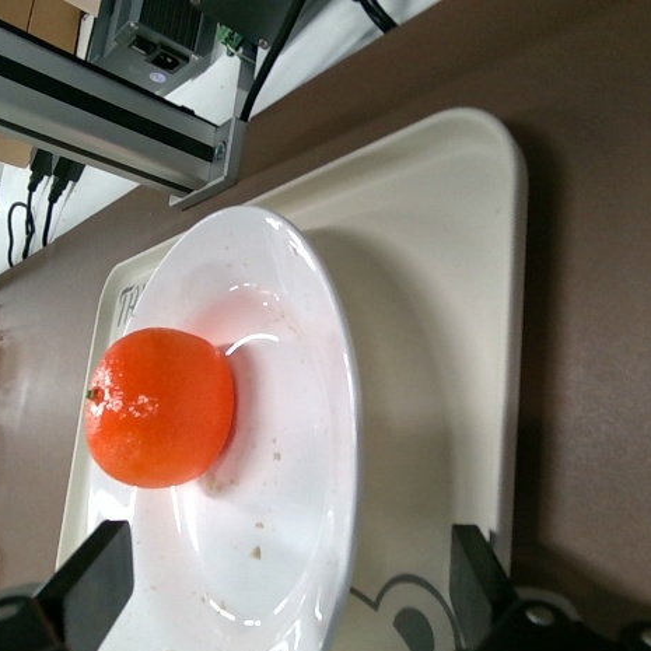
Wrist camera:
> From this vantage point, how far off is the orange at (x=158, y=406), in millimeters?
roughly 228 mm
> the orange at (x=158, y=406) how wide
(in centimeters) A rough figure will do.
roughly 6 cm
